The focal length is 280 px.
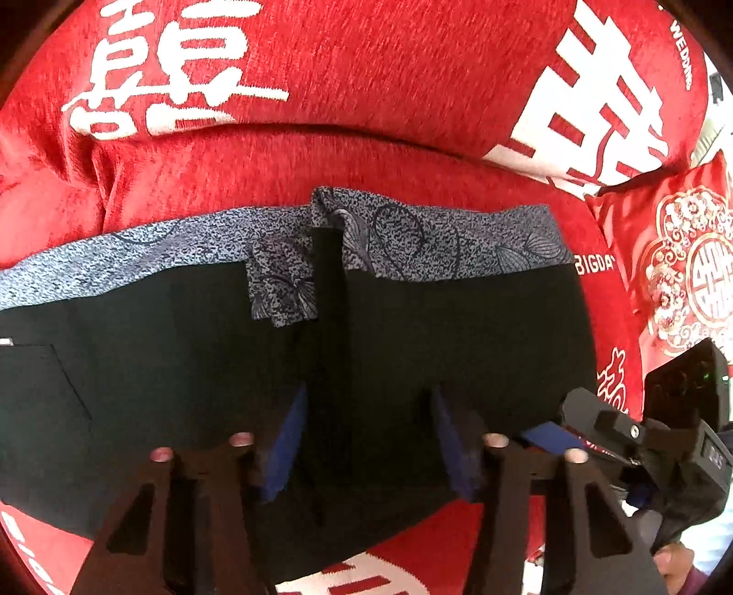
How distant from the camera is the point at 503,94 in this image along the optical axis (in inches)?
6.18

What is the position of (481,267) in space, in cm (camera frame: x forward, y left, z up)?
(16.2, -6.9, 2.7)

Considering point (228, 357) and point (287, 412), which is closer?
point (287, 412)

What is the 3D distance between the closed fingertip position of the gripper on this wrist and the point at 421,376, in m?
0.03

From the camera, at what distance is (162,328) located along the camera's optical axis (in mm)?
118

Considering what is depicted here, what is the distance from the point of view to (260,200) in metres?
0.17

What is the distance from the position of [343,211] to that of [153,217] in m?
0.14

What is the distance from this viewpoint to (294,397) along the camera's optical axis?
0.10m

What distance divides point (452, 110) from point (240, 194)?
0.545ft

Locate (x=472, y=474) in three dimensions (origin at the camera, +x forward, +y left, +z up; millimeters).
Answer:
(67, -30, -46)

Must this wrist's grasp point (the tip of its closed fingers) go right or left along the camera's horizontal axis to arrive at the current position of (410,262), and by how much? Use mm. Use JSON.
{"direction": "right", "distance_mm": 23}

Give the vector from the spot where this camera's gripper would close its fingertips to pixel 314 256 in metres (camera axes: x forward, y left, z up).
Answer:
(0.011, 0.027, 0.063)

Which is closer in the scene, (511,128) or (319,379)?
(319,379)

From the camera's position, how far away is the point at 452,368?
0.14 m

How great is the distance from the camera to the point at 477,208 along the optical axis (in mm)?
224

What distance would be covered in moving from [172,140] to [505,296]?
0.28 m

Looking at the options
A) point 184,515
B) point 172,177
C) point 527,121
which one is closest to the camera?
point 184,515

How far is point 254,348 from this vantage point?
129 millimetres

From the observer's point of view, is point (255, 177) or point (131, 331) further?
point (255, 177)

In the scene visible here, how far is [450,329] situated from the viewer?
0.15 meters

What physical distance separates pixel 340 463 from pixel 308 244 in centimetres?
11.2

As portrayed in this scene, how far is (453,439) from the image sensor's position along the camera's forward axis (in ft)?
0.27

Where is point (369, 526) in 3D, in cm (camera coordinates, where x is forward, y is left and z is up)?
(11.4, 0.0, -11.1)

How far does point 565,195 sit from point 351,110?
1.114 ft

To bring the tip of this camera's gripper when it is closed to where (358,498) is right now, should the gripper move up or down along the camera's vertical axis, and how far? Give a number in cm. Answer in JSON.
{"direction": "down", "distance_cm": 5.8}

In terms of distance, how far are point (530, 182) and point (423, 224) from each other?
221 millimetres

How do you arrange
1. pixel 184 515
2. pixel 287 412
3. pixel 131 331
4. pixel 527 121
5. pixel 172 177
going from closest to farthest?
pixel 184 515 → pixel 287 412 → pixel 131 331 → pixel 172 177 → pixel 527 121
